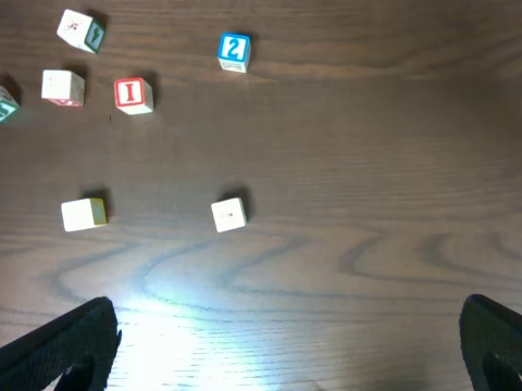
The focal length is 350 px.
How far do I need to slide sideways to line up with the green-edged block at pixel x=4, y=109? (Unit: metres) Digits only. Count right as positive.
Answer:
-0.308
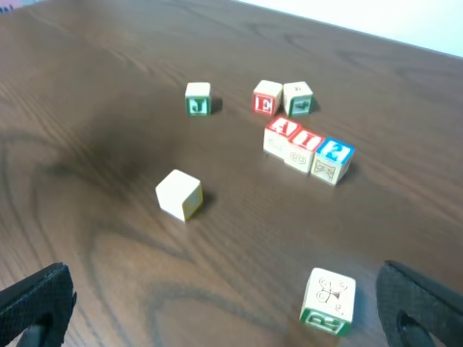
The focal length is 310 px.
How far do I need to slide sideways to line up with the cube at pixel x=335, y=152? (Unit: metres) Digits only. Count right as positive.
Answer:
+0.111
